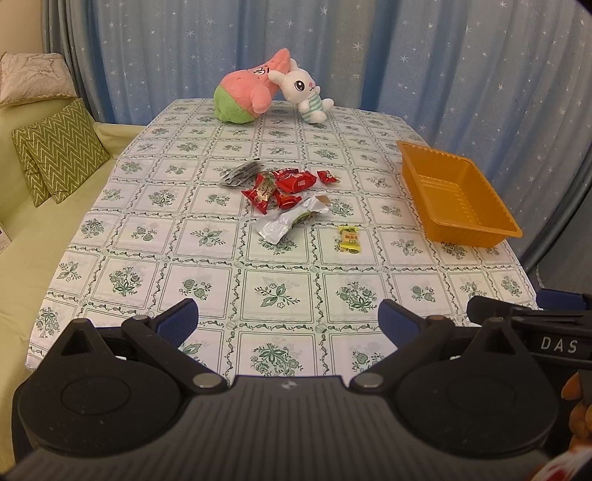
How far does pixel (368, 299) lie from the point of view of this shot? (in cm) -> It's roughly 33.4 centimeters from the lens.
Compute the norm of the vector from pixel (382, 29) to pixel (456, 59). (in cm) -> Roughly 28.9 centimeters in a straight line.
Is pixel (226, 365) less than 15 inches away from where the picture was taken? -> Yep.
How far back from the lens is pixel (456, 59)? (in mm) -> 704 millimeters.
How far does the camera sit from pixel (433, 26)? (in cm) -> Somewhere near 62.1 centimeters.
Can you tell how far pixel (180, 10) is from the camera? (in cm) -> 73.3 centimeters from the camera.
